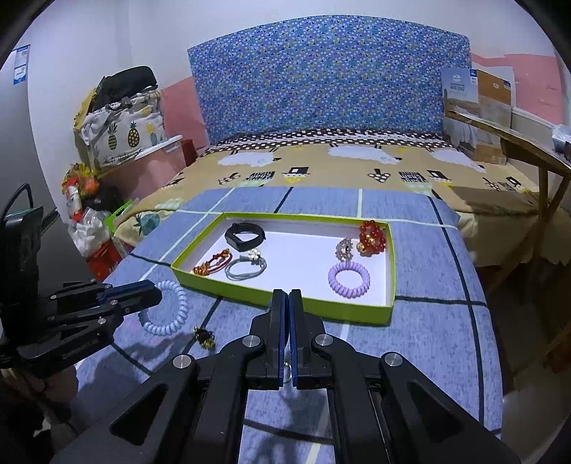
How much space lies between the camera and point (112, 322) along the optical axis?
117 mm

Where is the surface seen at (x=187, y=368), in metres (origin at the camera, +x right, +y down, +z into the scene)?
(-0.033, 0.045, 0.059)

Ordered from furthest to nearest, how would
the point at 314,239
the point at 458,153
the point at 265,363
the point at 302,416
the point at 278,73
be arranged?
the point at 278,73 → the point at 458,153 → the point at 314,239 → the point at 302,416 → the point at 265,363

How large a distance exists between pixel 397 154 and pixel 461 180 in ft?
1.172

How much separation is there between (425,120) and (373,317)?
148.8 centimetres

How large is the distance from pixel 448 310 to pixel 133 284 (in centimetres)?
33.2

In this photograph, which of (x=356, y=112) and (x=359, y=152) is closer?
(x=359, y=152)

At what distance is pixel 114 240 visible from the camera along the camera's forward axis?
0.873 meters

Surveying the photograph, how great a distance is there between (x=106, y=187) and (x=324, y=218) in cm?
129.4

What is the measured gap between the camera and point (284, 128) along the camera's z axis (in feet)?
4.557

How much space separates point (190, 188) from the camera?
80.4cm

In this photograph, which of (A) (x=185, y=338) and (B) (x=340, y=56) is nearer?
(A) (x=185, y=338)

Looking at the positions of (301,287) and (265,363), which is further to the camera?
(301,287)

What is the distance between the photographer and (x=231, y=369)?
6.1cm

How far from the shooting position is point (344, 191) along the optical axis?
18.24 inches

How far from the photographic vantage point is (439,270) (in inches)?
9.62

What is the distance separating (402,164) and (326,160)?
1.057 feet

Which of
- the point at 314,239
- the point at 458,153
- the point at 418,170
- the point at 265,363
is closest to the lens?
the point at 265,363

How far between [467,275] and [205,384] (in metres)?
0.324

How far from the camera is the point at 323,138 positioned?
1225mm

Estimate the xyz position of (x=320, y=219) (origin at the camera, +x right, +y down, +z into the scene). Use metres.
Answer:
(0.052, -0.019, 0.335)

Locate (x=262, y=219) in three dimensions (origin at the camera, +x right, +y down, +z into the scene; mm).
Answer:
(-38, -21, 368)

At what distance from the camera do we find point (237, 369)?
0.061 meters
